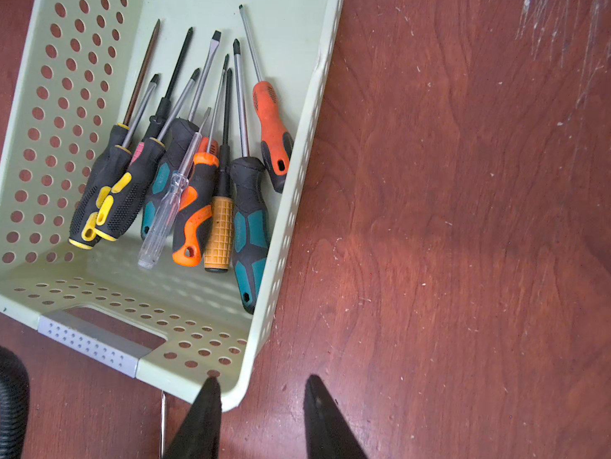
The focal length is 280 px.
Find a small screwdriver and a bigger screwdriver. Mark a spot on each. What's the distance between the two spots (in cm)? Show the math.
Small screwdriver: pixel (179, 181), depth ≈ 22.4 cm
Bigger screwdriver: pixel (109, 165), depth ≈ 23.7 cm
Gap across the image ≈ 6.4 cm
Depth gap = 23.7 - 22.4 = 1.3 cm
Distance = sqrt(gap across the image^2 + depth gap^2) = sqrt(6.4^2 + 1.3^2) = 6.5 cm
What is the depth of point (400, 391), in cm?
19.8
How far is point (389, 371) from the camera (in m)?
0.200
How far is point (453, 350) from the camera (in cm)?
19.0
